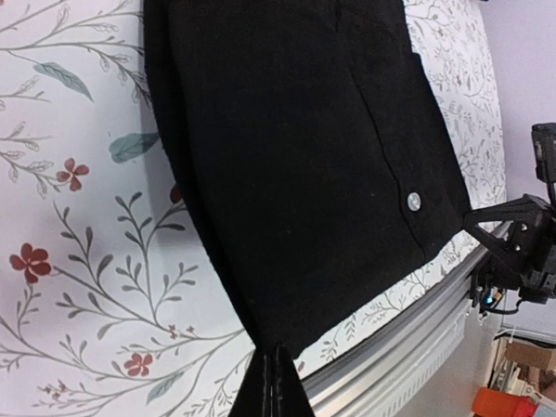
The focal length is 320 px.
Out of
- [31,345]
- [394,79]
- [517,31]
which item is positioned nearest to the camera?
[31,345]

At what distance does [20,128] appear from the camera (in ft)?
0.348

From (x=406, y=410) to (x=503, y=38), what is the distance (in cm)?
74.2

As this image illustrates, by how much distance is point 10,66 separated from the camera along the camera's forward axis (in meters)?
0.099

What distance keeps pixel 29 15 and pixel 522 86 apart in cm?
79.2

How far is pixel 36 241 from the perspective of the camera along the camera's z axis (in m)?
0.114

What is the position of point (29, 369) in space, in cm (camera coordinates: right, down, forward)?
(-12.2, 8.1, 10.9)

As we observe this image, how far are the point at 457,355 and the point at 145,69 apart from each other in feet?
1.871

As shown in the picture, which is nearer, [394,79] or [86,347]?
[86,347]

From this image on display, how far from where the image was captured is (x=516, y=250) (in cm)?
23.9

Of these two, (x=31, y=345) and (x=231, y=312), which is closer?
(x=31, y=345)

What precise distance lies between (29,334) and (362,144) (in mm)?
235

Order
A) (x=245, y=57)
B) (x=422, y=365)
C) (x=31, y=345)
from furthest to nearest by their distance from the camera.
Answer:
(x=422, y=365) → (x=245, y=57) → (x=31, y=345)

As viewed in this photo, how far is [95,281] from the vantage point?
132 mm

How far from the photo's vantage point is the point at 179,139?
0.150 m

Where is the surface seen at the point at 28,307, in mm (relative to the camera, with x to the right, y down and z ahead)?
(-116, 48, 111)

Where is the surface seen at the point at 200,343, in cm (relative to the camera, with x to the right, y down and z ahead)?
(-4.4, 7.7, 16.7)

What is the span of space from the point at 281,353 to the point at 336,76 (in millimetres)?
186

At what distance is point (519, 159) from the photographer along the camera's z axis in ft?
1.839

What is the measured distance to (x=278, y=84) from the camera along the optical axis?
7.02 inches

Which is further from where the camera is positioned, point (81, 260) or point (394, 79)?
point (394, 79)

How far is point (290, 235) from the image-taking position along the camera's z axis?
165mm

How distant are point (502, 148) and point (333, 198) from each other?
22.45 inches
